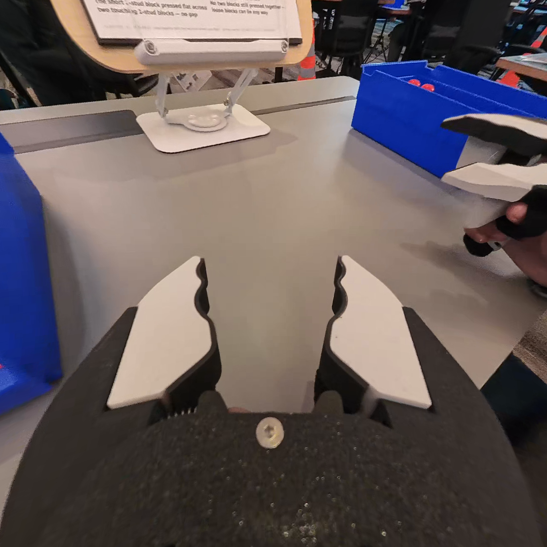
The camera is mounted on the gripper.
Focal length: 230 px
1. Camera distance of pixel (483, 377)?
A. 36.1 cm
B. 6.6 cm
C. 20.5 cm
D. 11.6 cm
C.
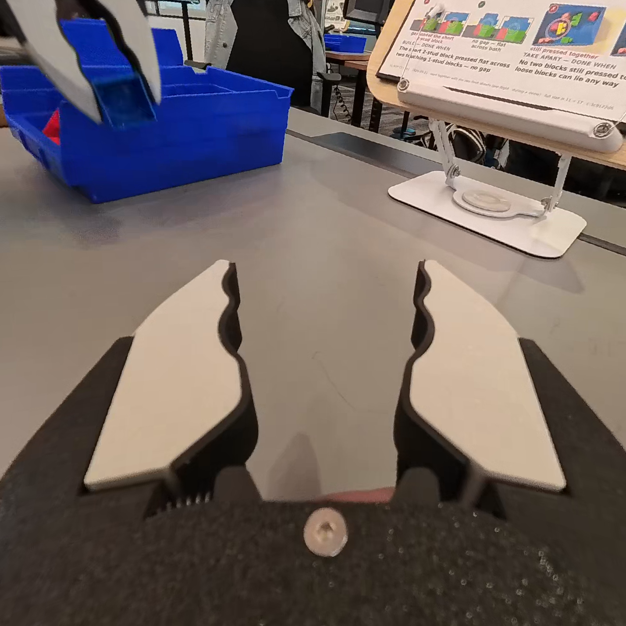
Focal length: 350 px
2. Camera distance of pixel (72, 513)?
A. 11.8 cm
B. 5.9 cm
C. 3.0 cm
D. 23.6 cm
B.
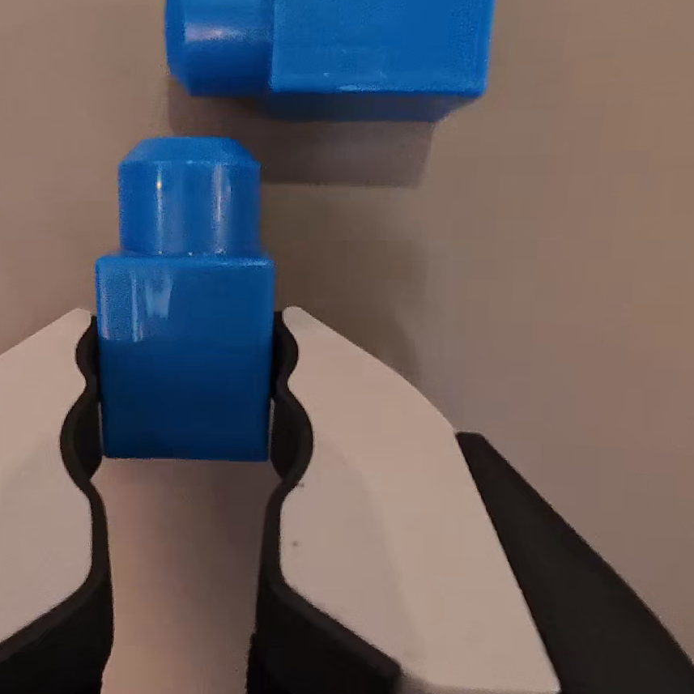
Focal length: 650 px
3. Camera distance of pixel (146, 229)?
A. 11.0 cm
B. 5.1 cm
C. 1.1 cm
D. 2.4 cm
A.
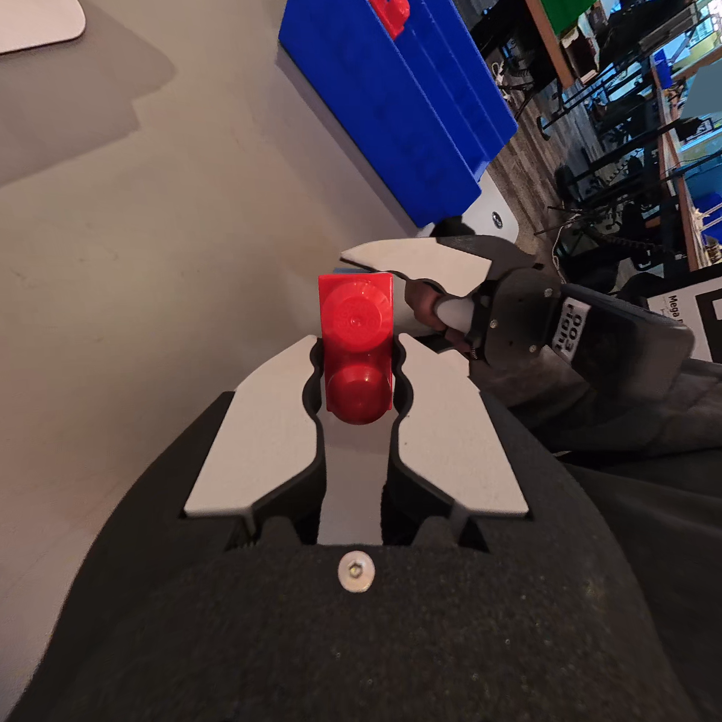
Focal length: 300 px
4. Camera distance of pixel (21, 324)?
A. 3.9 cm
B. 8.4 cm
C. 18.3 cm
C.
